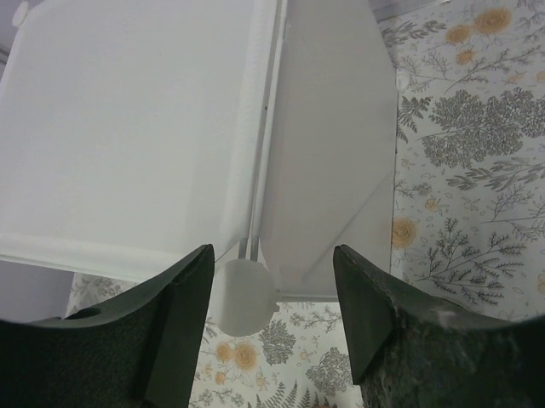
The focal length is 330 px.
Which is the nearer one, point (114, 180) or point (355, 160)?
point (114, 180)

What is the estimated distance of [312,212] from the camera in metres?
0.21

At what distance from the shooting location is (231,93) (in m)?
0.19

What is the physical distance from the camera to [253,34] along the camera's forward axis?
195 millimetres

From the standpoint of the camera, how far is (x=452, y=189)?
0.41m

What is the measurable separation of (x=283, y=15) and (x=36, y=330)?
0.20 metres

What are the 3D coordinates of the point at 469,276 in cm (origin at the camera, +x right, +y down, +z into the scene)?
(22.2, 7.9, 37.8)

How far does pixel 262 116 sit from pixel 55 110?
24.6 cm

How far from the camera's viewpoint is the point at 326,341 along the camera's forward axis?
0.44 metres

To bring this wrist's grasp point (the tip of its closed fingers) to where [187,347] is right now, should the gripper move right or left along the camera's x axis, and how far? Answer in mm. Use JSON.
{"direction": "left", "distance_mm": 28}

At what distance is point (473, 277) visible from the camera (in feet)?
1.23

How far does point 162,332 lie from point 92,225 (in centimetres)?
18.4

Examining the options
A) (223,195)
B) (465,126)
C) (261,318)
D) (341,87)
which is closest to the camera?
(261,318)

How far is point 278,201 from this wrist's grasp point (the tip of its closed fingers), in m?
0.04

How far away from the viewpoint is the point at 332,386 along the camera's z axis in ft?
1.39

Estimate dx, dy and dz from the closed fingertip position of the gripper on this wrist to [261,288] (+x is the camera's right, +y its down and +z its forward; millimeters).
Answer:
(-6, 19, 4)

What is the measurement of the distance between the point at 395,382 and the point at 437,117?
0.44 m

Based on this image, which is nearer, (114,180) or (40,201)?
(114,180)

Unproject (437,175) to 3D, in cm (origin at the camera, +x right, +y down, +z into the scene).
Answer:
(20.6, -4.1, 42.1)

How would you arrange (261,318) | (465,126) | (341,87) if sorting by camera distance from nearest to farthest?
(261,318) < (341,87) < (465,126)

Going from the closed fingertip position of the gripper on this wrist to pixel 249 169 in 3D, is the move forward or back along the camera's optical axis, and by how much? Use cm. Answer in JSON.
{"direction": "forward", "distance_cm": 2.2}

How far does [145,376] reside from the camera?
73 millimetres

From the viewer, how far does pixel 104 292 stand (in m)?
0.70

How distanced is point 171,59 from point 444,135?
0.35m

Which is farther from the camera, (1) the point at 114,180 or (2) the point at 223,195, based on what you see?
(1) the point at 114,180

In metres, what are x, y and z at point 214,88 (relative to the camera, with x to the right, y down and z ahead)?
(-0.037, -0.072, 0.201)

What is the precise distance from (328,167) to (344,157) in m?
0.04
